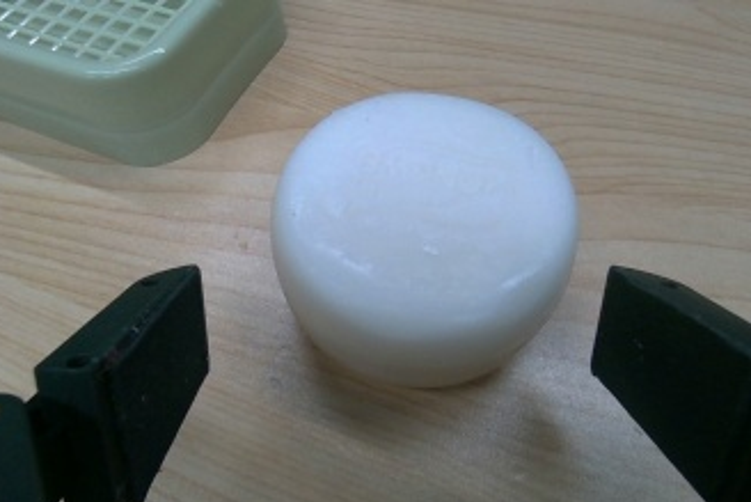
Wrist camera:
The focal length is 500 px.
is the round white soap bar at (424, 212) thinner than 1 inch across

no

